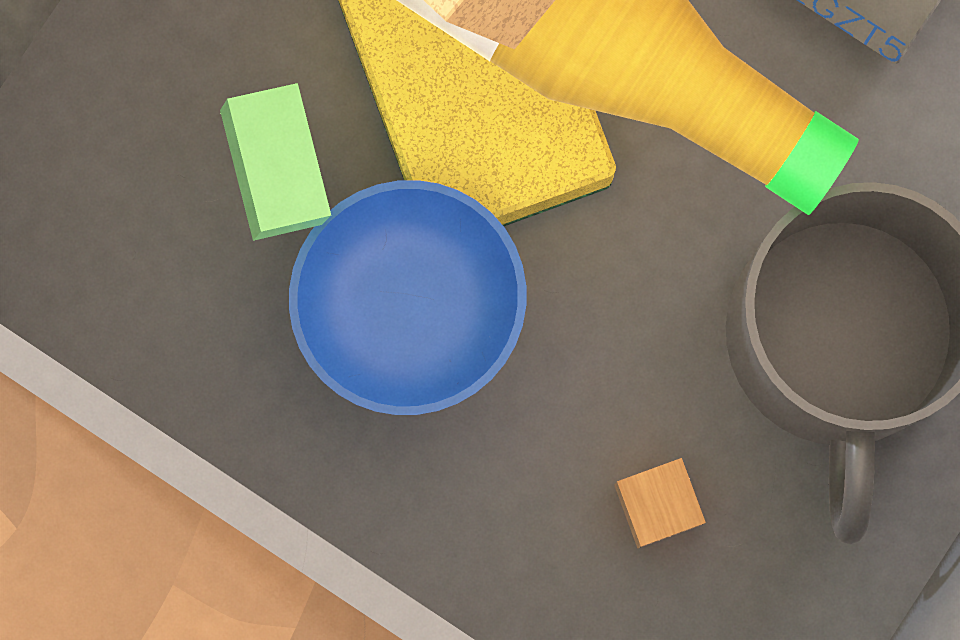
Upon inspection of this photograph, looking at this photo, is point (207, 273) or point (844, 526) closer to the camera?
point (844, 526)

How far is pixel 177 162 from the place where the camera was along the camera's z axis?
1161mm

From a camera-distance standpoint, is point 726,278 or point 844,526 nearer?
point 844,526

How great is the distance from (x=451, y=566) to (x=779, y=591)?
0.386 feet

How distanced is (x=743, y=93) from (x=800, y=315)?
0.431ft

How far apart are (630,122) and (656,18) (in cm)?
12.8

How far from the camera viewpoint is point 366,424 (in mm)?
1151

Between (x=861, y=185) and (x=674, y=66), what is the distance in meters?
0.082

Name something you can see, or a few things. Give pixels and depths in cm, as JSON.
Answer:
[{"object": "bowl", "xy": [407, 297], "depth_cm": 112.0}]

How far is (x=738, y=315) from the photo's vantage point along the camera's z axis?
1.099 meters

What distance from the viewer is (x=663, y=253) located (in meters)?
1.158

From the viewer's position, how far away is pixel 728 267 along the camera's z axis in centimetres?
115.7

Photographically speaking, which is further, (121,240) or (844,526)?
(121,240)

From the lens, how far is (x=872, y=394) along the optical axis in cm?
114.9

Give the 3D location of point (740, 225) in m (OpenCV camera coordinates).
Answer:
(0.094, -0.034, 1.159)

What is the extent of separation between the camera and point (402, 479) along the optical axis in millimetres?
1149

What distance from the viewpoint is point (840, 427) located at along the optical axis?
3.514 ft

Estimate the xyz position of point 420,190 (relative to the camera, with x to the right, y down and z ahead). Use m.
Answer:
(-0.021, -0.045, 1.111)
